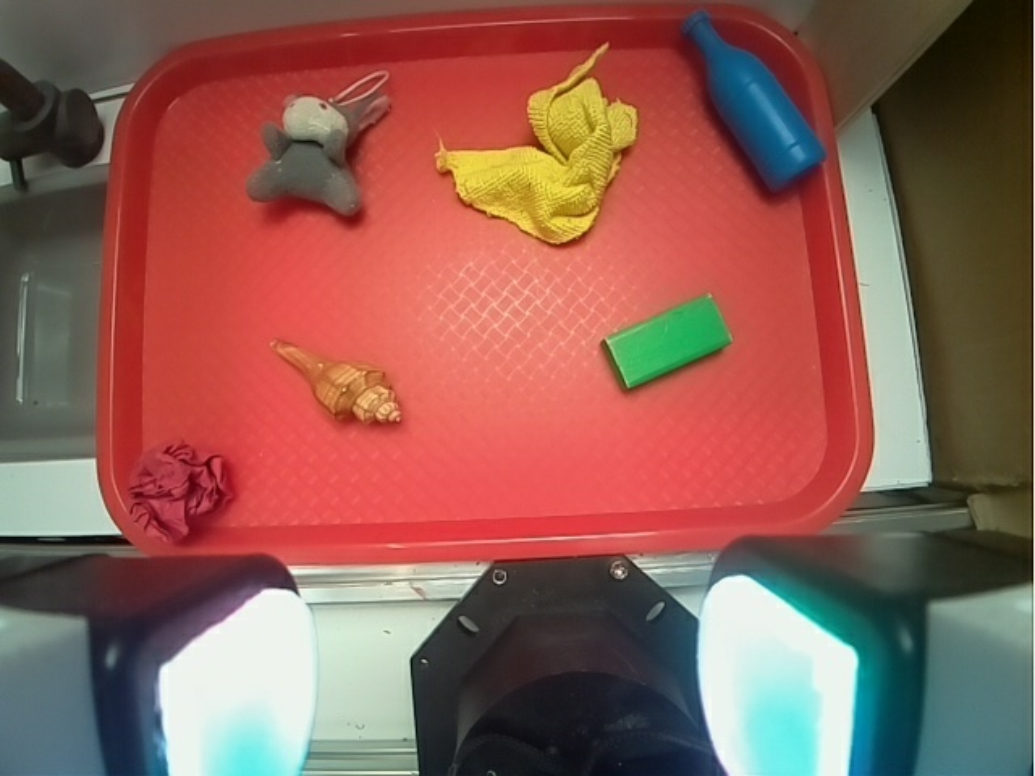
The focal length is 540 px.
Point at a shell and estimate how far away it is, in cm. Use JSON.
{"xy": [340, 382], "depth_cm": 27.9}
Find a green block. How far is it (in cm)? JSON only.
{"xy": [665, 341], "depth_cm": 28.0}
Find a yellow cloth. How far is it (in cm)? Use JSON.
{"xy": [552, 154], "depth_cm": 29.7}
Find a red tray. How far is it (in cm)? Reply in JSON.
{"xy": [485, 534], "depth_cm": 27.3}
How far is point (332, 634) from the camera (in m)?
0.287
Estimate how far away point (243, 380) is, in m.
0.296
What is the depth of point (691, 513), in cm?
27.8
